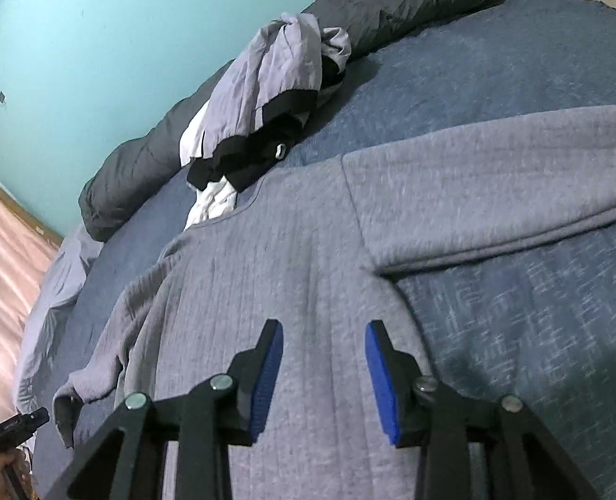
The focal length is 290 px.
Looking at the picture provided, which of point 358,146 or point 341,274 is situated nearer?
point 341,274

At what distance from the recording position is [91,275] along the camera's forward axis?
96.4 cm

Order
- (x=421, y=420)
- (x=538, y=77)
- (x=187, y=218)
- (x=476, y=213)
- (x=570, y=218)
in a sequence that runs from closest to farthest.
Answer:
(x=421, y=420) < (x=570, y=218) < (x=476, y=213) < (x=538, y=77) < (x=187, y=218)

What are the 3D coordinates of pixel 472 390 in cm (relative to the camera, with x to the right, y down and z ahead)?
(10.1, 8.8, 14.4)

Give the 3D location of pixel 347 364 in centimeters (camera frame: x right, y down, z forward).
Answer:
(2.8, 8.2, 19.6)

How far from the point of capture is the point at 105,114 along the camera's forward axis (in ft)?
3.27

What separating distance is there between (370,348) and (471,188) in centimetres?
18.6

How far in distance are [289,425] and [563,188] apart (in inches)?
10.92

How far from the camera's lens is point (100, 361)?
430mm

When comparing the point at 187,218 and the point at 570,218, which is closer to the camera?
the point at 570,218

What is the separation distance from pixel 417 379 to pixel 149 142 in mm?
1120

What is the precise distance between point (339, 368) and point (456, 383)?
0.08 metres

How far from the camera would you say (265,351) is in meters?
0.10

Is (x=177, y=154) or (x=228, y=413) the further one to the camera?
(x=177, y=154)

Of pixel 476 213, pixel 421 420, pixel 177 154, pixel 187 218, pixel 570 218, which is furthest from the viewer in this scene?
pixel 177 154

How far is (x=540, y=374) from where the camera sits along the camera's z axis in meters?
0.12

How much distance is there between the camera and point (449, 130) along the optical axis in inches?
9.33

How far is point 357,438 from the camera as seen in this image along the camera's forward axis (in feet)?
0.50

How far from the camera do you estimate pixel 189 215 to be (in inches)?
21.43

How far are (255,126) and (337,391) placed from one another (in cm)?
44.7

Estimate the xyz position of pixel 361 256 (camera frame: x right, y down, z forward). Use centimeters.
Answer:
(4.1, 0.5, 21.8)

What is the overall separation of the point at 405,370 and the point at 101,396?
21.11 inches

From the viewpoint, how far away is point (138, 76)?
2.952ft
